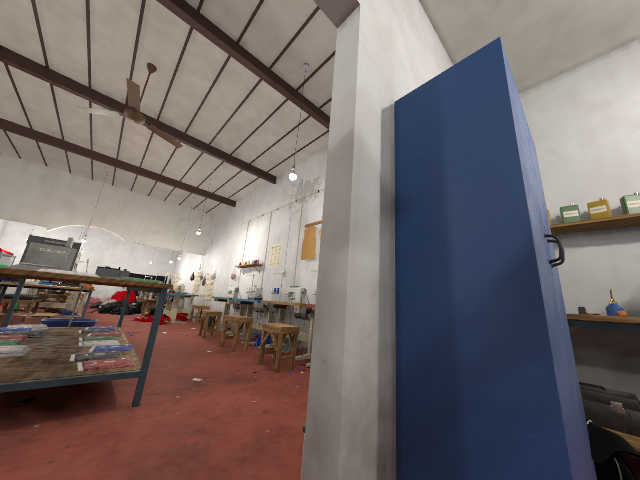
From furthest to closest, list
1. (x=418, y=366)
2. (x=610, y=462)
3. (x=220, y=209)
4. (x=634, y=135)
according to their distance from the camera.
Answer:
1. (x=220, y=209)
2. (x=634, y=135)
3. (x=610, y=462)
4. (x=418, y=366)

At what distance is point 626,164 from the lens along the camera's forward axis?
1.798 meters

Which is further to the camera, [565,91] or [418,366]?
[565,91]

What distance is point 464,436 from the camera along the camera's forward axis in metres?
0.711

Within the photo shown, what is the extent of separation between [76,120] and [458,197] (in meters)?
6.712

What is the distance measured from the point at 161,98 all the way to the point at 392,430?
201.92 inches

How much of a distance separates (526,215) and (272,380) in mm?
2462

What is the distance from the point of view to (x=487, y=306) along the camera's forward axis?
74.4cm

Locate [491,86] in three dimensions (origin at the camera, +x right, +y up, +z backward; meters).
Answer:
(0.642, 0.574, -0.893)

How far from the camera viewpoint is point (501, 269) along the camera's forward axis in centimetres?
74.0

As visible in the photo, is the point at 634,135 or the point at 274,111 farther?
the point at 274,111

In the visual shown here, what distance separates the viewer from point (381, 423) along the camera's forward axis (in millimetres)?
809

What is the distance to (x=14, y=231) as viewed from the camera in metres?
8.951

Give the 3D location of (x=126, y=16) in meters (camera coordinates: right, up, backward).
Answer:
(-2.243, 2.590, -2.766)

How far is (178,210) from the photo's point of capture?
27.837 feet

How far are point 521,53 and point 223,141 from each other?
464.8 centimetres

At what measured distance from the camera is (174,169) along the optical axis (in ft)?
20.001

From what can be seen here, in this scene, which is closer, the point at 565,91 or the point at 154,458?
the point at 154,458

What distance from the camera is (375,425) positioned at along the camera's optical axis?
787 mm

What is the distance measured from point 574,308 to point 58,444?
130.78 inches

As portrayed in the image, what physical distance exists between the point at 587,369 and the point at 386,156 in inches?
85.02

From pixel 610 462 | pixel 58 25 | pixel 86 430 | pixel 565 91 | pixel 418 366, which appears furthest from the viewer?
pixel 58 25

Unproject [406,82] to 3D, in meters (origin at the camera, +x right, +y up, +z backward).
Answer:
(0.504, 0.917, -1.390)
